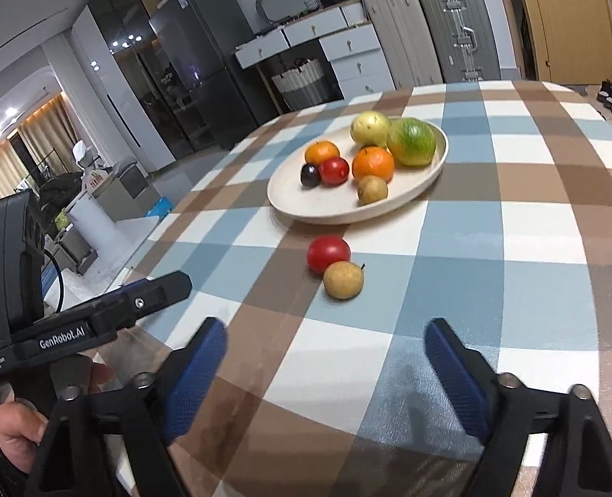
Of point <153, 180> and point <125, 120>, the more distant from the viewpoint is point <153, 180>.
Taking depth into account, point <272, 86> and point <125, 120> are 1.99 metres apart.
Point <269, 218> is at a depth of 0.32 metres.
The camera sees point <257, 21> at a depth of 1.81 metres.
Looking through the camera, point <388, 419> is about 0.13 metres away.
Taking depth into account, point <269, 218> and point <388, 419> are 0.24 metres apart.
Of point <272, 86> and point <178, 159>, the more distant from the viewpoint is point <178, 159>.
